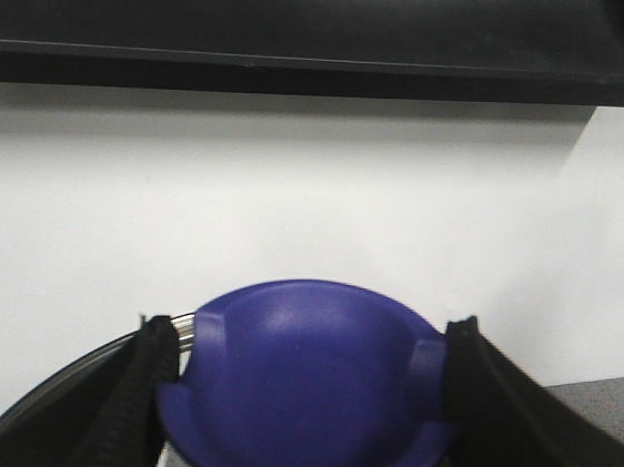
distance from camera to the rounded blue knob at (307, 385) (mm)? Leave out the unit.
117
Hey, which is nearer the camera, the spot at pixel (607, 398) or the spot at pixel (392, 230)?
spot at pixel (392, 230)
How far back from the lens is the spot at pixel (268, 249) (mm)? Leave out the unit.
433
What's the z-distance of the spot at pixel (232, 127) from the camera (mm)? Leave out the unit.
388
